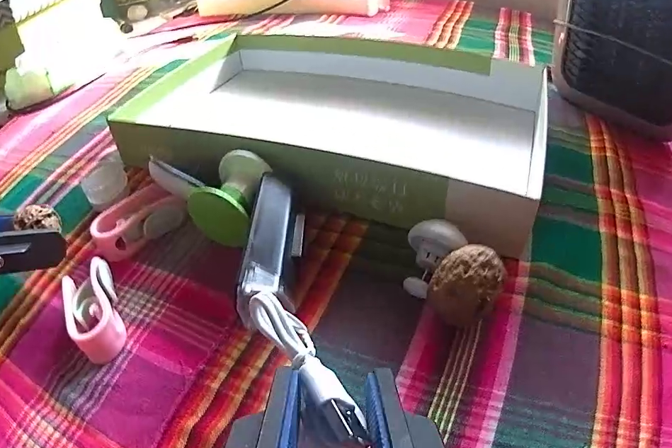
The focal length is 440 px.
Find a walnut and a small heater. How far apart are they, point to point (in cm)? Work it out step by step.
Walnut: at (467, 283), depth ≈ 14.4 cm
Small heater: at (636, 24), depth ≈ 19.6 cm
Difference across the image ≈ 22.4 cm
Depth difference = 19.6 - 14.4 = 5.2 cm
Total distance = √(difference across the image² + depth difference²) = √(22.4² + 5.2²) = 23.0 cm
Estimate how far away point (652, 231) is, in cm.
18.5
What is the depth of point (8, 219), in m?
0.182
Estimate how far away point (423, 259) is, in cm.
16.9
